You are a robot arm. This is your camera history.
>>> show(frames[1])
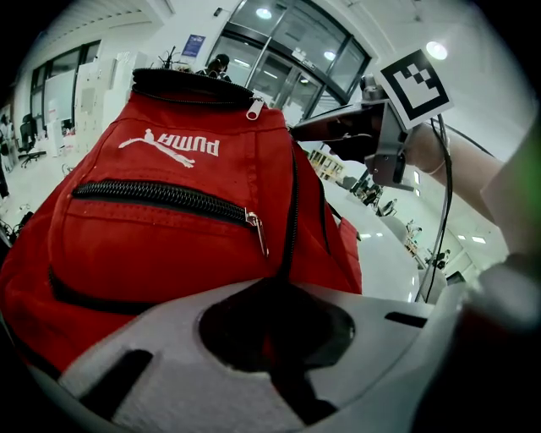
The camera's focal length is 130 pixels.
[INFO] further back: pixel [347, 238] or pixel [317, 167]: pixel [317, 167]
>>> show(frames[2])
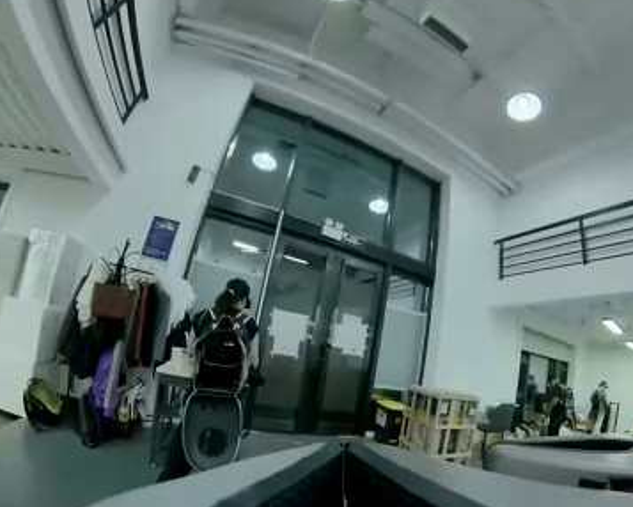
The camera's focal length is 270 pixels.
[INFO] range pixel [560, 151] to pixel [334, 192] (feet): 13.6
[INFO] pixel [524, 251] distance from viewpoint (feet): 12.7
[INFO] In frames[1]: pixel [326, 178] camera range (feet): 7.8
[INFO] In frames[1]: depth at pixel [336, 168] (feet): 7.5
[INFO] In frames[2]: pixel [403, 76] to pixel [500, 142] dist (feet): 6.8
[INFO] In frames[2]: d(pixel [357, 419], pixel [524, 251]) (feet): 12.8
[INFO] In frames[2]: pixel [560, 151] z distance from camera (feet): 12.2
